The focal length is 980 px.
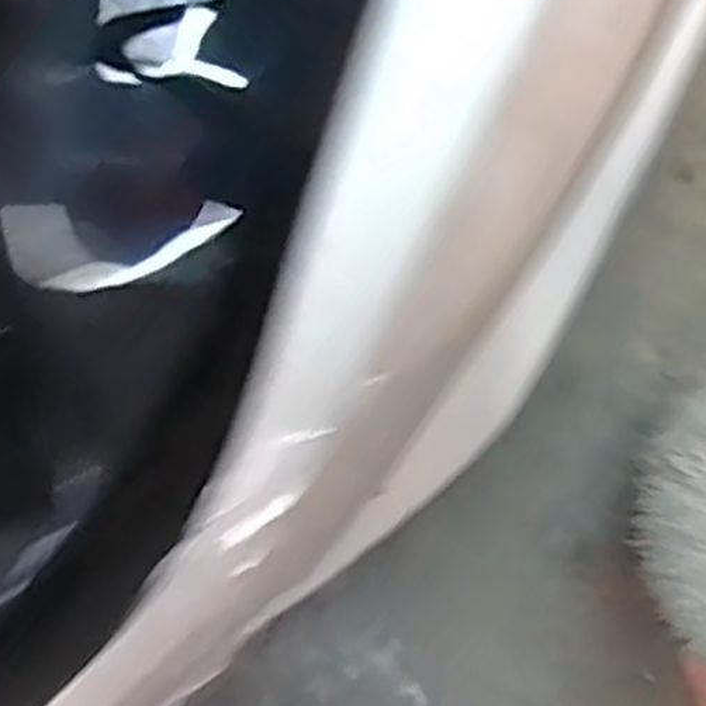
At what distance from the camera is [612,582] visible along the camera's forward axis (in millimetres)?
625

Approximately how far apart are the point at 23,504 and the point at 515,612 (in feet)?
1.590

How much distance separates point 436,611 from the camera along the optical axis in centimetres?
64.0

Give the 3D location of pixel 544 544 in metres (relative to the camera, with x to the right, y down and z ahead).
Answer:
(0.126, 0.126, 0.636)

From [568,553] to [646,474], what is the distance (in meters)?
0.136

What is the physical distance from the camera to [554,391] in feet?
2.133

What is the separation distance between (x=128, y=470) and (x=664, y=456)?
1.218 ft

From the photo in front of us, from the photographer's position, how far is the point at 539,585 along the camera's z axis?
2.073ft

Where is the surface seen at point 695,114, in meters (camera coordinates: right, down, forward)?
(0.243, -0.170, 0.670)

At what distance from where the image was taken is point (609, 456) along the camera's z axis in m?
0.635

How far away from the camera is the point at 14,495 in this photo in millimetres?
200

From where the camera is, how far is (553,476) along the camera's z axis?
25.21 inches

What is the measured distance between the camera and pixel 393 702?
0.638m

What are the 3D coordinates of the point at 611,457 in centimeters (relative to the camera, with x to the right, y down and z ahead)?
(17.1, 7.0, 63.5)

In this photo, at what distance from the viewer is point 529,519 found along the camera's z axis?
2.099 ft
